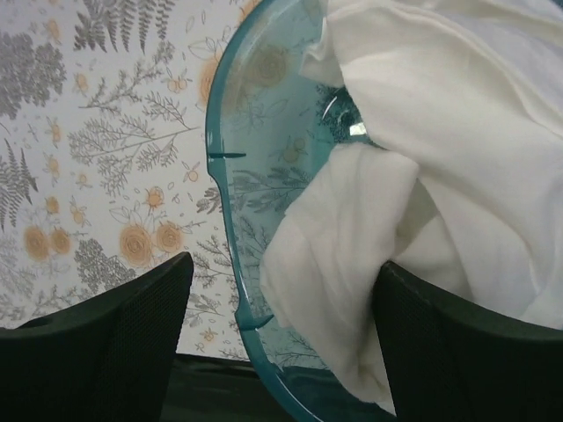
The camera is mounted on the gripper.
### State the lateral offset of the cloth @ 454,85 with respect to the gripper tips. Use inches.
Right 2.4 in

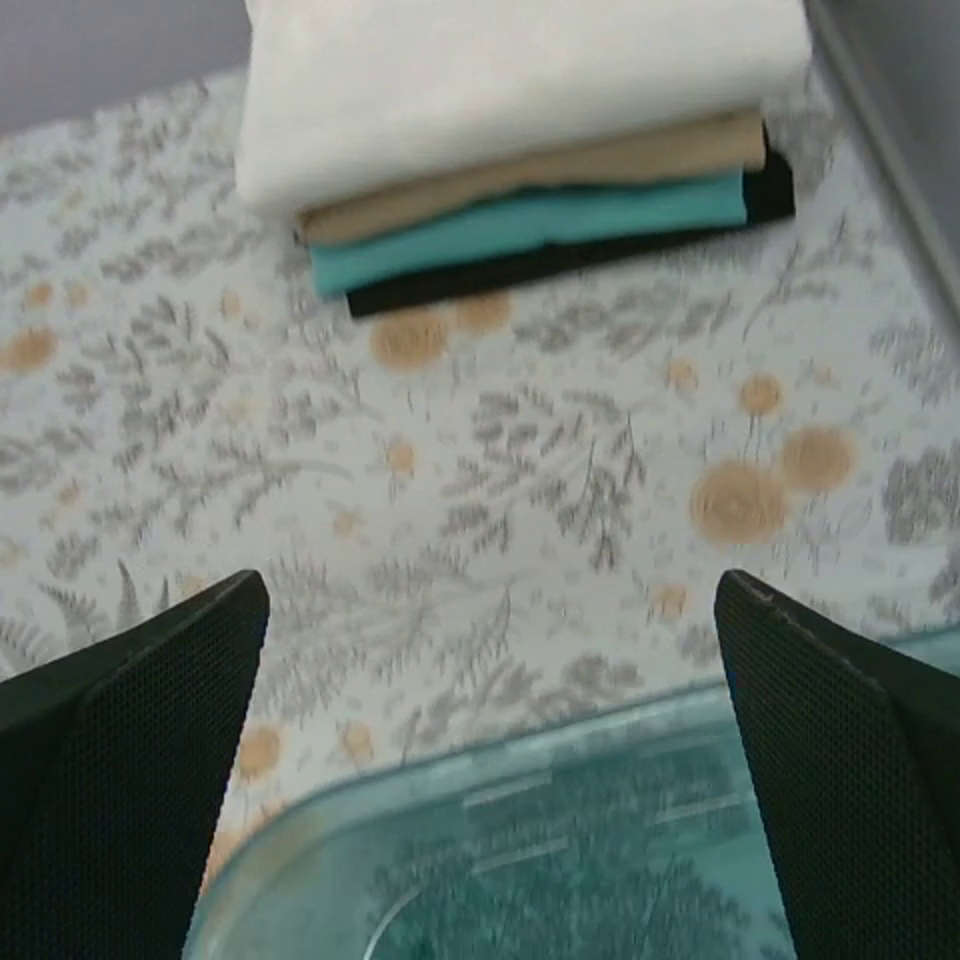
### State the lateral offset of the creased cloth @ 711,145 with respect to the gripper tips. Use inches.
Right 3.6 in

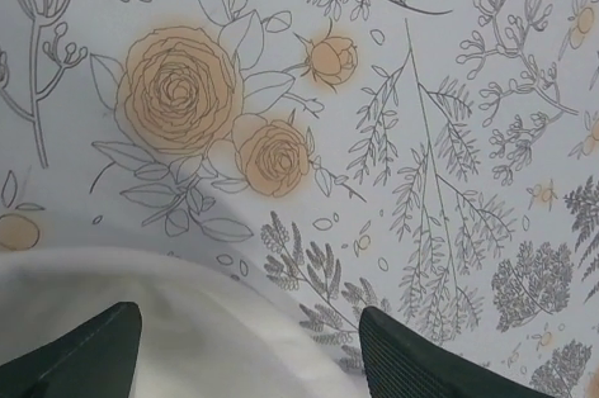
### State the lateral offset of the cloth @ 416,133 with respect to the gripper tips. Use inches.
Right 2.7 in

